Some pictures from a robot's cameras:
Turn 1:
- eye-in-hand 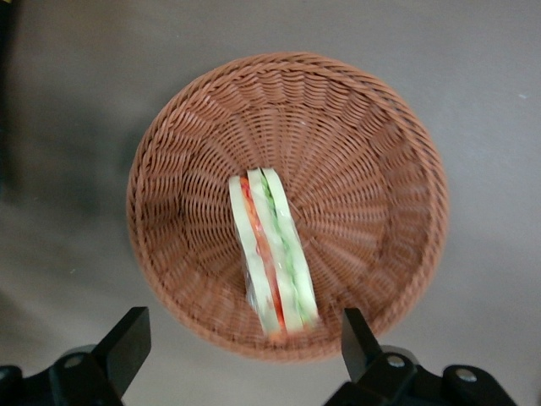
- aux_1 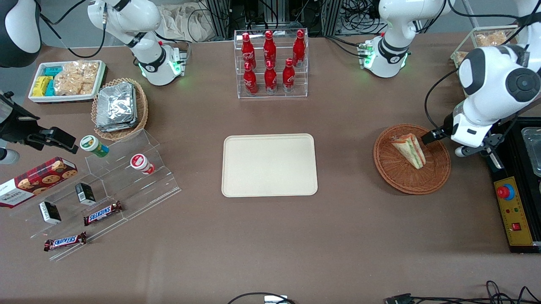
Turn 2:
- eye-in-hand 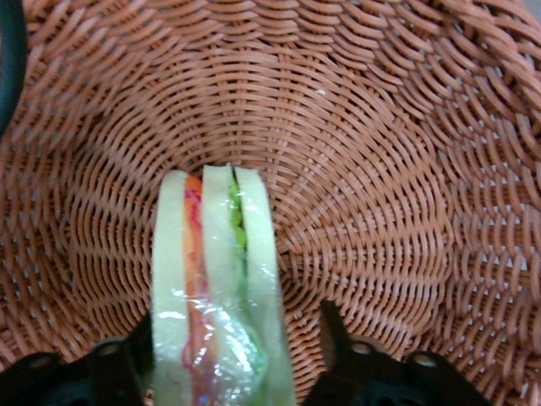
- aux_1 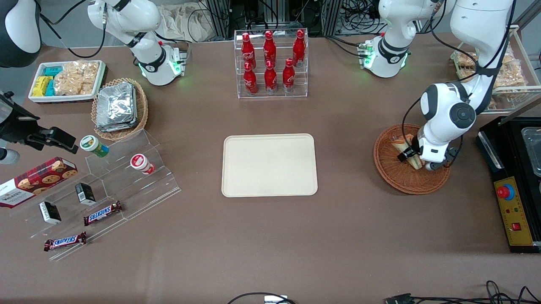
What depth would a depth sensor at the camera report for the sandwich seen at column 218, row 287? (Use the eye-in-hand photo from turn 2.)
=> ~12.6 cm
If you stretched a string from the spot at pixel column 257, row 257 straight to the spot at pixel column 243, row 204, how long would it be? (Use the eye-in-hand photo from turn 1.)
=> ~5.2 cm
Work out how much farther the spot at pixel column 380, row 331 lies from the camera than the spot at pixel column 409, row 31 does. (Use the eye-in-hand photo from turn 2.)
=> ~5.3 cm
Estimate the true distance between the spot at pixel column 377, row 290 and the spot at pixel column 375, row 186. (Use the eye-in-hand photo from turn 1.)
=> ~10.6 cm
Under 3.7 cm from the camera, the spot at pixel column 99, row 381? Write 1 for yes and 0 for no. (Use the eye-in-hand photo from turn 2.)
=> 0
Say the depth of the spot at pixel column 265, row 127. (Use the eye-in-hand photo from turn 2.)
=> ~16.9 cm
